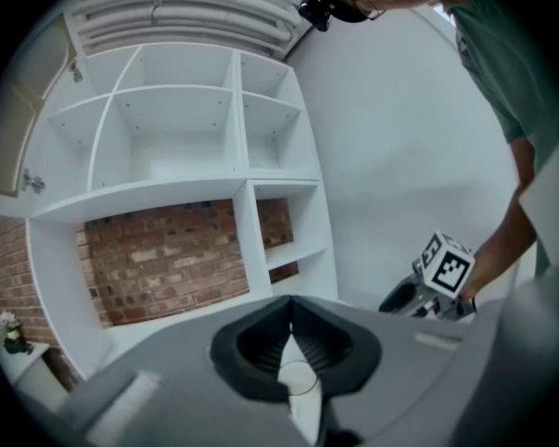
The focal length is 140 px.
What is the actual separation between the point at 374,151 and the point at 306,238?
1.814 feet

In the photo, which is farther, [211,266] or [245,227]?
[211,266]

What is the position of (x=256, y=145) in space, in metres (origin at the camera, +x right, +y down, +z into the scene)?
(-0.117, -0.393, 0.647)

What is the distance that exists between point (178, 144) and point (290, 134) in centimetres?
48.8

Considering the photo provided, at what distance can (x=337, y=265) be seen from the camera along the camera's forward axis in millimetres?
864

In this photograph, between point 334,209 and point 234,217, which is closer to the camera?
point 234,217

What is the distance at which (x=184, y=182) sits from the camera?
29.5 centimetres

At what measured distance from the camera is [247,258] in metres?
0.500

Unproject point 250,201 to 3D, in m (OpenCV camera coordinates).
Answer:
(-0.078, -0.059, 0.374)

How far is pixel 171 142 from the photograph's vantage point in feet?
1.493

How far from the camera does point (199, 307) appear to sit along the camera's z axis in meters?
0.539

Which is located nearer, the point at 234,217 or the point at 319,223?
the point at 319,223

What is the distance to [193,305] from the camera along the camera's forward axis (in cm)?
52.8

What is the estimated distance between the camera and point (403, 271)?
0.523 meters

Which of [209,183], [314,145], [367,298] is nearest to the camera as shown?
[209,183]

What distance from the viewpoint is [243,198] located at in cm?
42.5

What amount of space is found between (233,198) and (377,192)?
2.216 ft

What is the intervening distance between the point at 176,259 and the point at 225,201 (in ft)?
1.108

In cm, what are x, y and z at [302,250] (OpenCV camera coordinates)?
(8.2, 9.8, 48.7)

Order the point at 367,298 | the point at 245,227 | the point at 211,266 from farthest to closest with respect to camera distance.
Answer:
1. the point at 367,298
2. the point at 211,266
3. the point at 245,227

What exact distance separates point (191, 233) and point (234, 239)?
0.194 m

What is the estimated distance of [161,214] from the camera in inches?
19.44

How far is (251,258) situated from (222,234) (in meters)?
0.251
